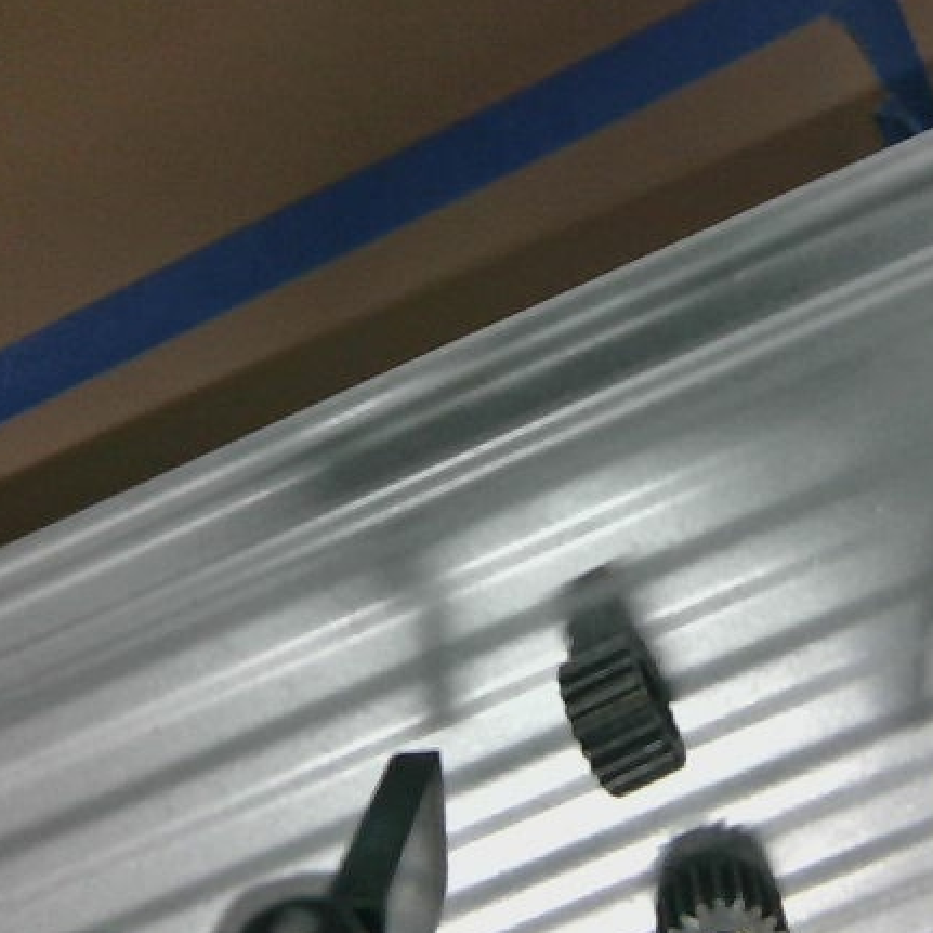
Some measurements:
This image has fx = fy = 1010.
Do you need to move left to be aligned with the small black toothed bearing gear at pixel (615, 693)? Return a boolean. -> true
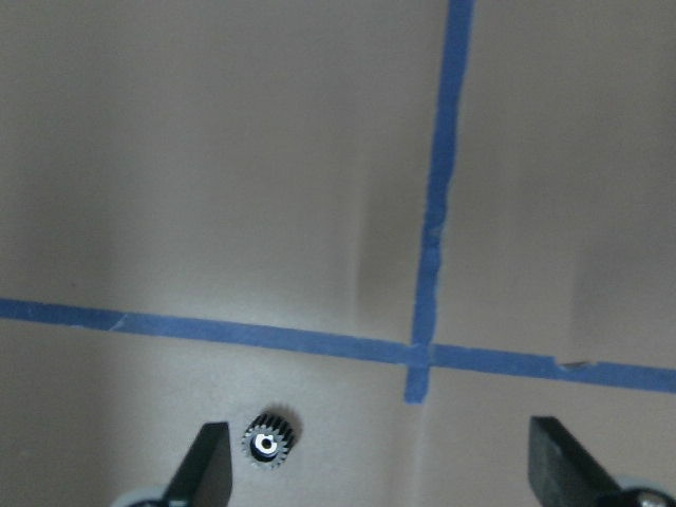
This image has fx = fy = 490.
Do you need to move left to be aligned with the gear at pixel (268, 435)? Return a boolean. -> true
